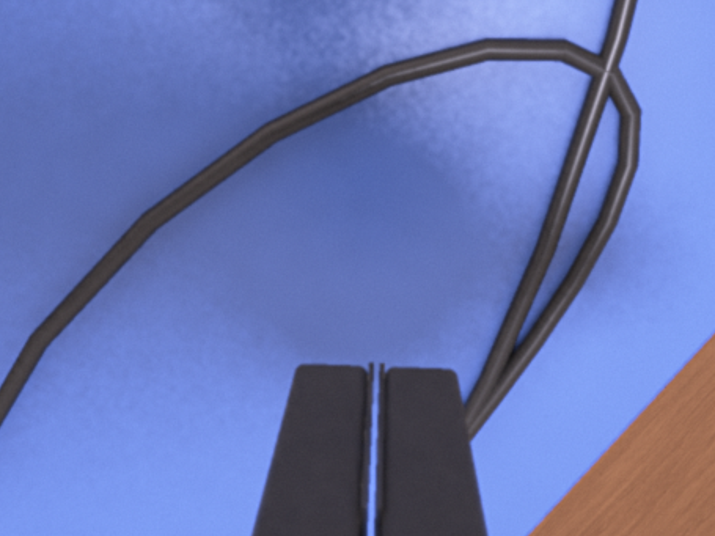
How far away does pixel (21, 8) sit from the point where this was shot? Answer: Maybe 6.2 inches.
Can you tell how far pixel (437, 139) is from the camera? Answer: About 6.5 inches.
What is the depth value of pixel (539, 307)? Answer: Estimated at 7.0 inches.
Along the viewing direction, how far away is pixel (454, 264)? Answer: I'd say 6.8 inches.
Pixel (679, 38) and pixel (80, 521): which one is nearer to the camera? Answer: Closer: pixel (679, 38)
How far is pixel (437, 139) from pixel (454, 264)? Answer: 1.1 inches
